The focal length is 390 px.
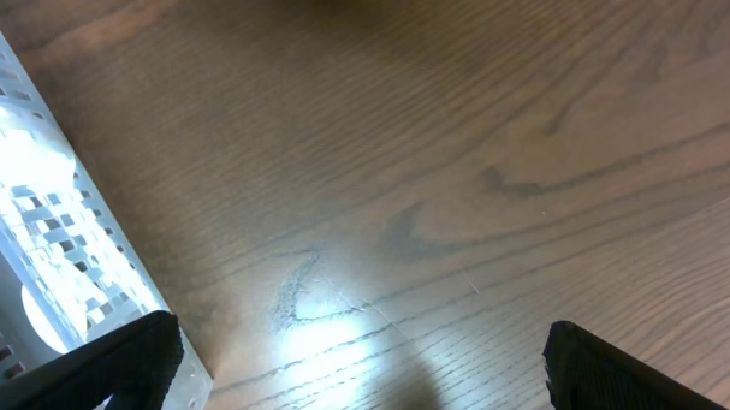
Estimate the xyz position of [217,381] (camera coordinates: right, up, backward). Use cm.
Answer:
(-10.8, -12.9, -28.2)

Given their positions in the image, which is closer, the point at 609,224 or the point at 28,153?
the point at 28,153

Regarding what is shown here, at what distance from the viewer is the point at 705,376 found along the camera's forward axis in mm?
296

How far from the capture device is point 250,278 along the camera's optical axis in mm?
271

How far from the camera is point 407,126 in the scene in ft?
0.851

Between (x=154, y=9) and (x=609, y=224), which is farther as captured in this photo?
(x=609, y=224)

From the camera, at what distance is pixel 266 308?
0.902ft

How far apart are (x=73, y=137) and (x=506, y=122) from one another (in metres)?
0.287

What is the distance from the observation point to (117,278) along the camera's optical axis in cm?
23.5

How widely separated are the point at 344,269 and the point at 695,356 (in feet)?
0.890

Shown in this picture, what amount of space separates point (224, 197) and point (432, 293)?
0.159 meters

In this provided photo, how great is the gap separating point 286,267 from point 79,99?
174 millimetres

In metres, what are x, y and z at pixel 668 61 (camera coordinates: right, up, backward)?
(0.201, 0.095, -0.259)

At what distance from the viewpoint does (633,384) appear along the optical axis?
0.221ft

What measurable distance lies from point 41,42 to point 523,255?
34.8 cm

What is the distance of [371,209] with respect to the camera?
0.267 meters

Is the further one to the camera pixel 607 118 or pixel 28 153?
pixel 607 118

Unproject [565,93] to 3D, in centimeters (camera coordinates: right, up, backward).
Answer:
(13.4, 7.4, -26.0)

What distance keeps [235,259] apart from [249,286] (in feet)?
0.072

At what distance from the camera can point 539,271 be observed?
0.913ft

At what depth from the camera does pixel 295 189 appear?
263 millimetres
